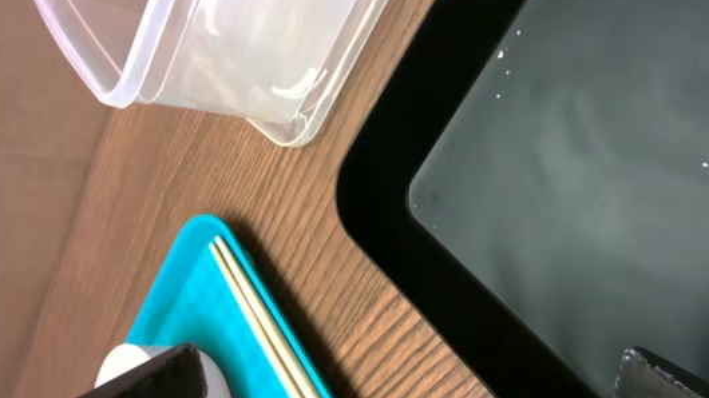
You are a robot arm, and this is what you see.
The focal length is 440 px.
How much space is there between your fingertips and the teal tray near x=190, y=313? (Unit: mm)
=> 293 millimetres
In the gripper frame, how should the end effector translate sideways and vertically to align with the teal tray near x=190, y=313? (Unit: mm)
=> left: 168 millimetres, down: 138 millimetres
